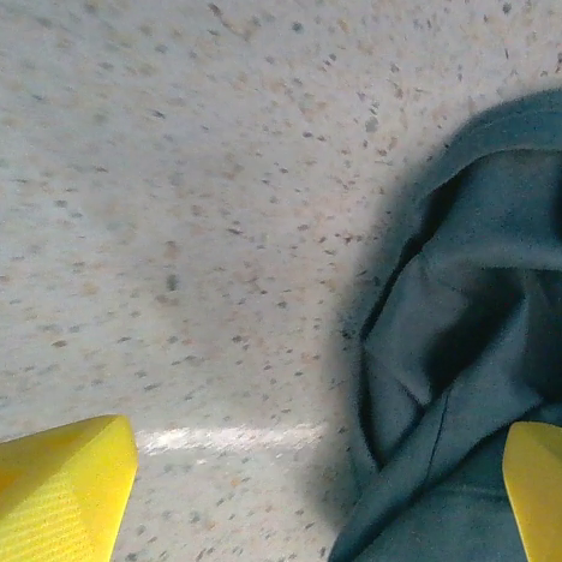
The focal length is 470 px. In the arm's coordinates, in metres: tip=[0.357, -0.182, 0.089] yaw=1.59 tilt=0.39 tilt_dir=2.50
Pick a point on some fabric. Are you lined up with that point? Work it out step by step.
Fabric: pixel (537, 303)
Going straight down, the gripper lands at: (268, 336)
Offset right in the image: about 0.095 m
Offset up in the image: about 0.010 m
Image right, in the arm's axes = (cos(yaw), sin(yaw)) = (cos(1.59), sin(1.59)) = (-0.019, 1.000)
Image up, in the arm's axes = (-sin(yaw), cos(yaw)) = (-1.000, -0.019)
Move = offset right * image right + offset up * image up = 0.095 * (-0.019, 1.000) + 0.010 * (-1.000, -0.019) = (-0.012, 0.095) m
Goal = tip + move = (0.357, -0.182) + (-0.012, 0.095) = (0.345, -0.087) m
Distance to move = sqrt((-0.012)^2 + 0.095^2) = 0.096 m
Lined up (within 0.02 m)? 0.096 >= 0.02, so no
